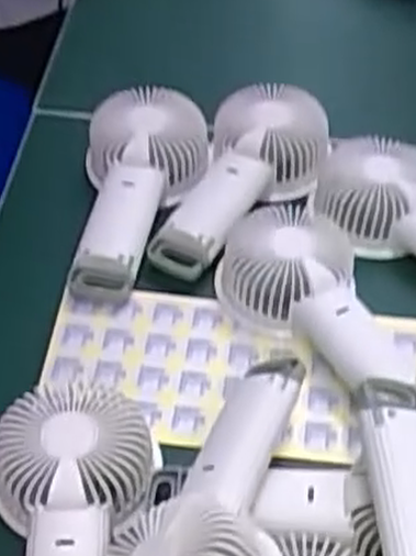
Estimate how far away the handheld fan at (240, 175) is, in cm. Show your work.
Opposite edges: (293, 86), (193, 281)
Physical size ≈ 15.2 cm
Size in the image = √((293 − 193)² + (281 − 86)²) = 219 px
Focal length ≈ 860 px
Distance from the camera = focal length × physical size / size in the image = 860 × 15.2 / 219 = 59.7 cm
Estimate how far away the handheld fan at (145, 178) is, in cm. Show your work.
Opposite edges: (150, 87), (121, 300)
Physical size ≈ 14.7 cm
Size in the image = √((150 − 121)² + (300 − 87)²) = 215 px
Distance from the camera = focal length × physical size / size in the image = 860 × 14.7 / 215 = 58.8 cm
